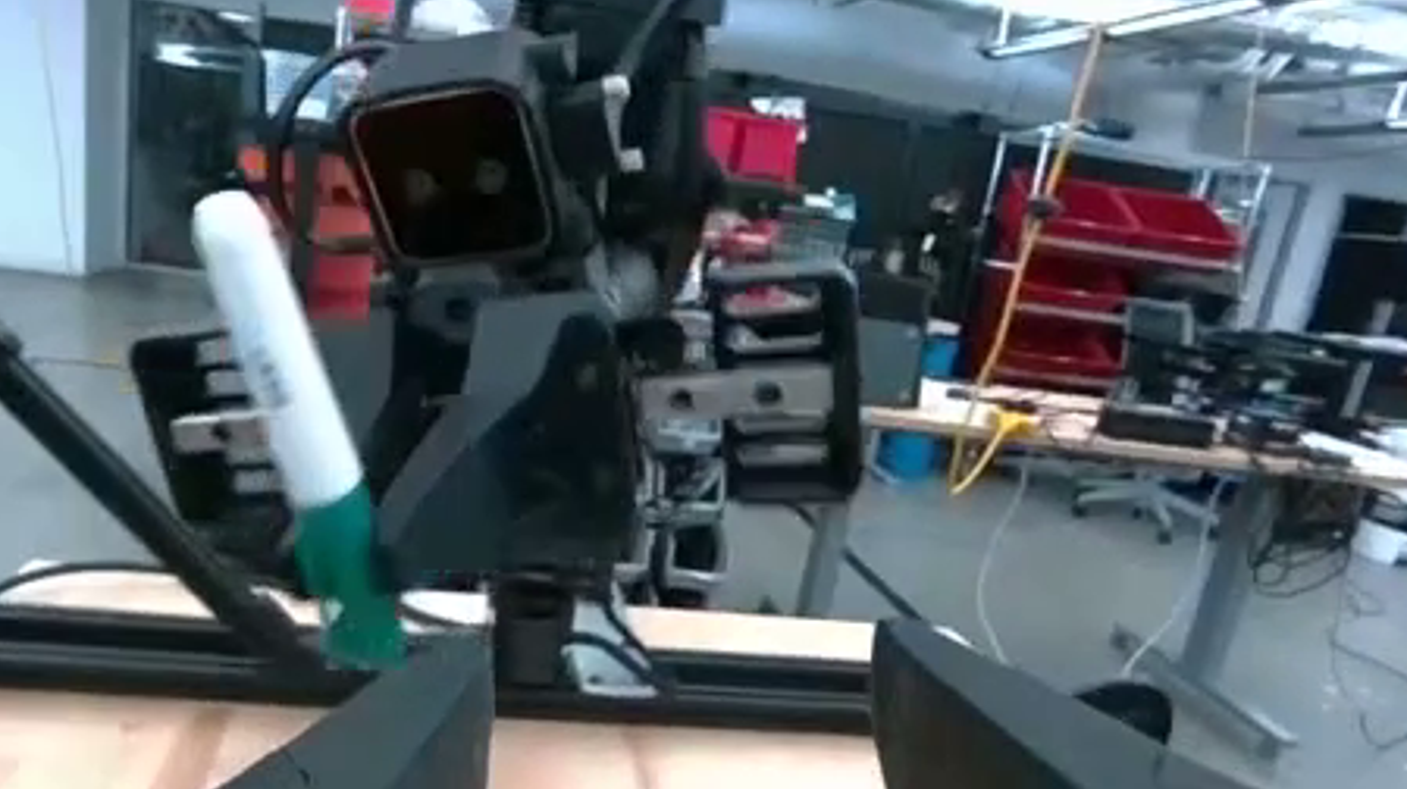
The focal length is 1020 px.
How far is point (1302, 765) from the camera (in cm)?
252.9
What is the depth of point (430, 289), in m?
0.255
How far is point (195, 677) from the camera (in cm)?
59.2
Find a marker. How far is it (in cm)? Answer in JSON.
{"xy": [314, 455], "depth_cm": 16.6}
